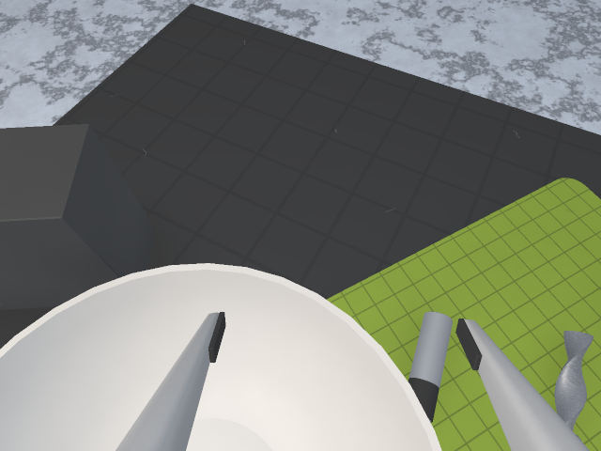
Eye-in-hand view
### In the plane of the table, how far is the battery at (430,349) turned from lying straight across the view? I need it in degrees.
around 69 degrees

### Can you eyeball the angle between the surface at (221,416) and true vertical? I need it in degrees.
around 82 degrees

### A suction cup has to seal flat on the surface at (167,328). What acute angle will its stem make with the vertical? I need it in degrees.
around 52 degrees

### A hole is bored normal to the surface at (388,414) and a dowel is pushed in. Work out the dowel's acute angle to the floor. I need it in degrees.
around 28 degrees

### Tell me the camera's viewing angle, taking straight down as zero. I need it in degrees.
around 31 degrees

